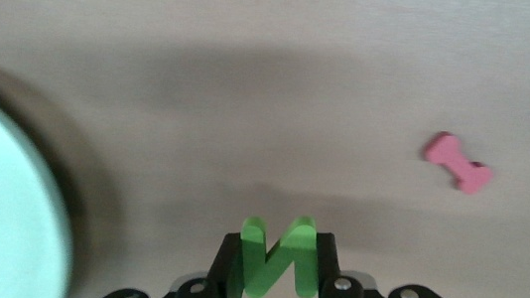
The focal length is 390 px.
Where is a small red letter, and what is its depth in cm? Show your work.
Location: (460, 162)
Endpoints: (432, 139), (482, 188)
Apparent size = √((482 − 432)² + (188 − 139)²) = 70 px
Actual size ≈ 3.5 cm
Distance from the camera = focal length × actual size / apparent size = 390 × 3.5 / 70 = 19.5 cm
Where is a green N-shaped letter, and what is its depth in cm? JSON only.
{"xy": [277, 255], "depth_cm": 14.6}
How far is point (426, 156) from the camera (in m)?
0.196
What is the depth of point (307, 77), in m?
0.193
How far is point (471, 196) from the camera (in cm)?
19.9
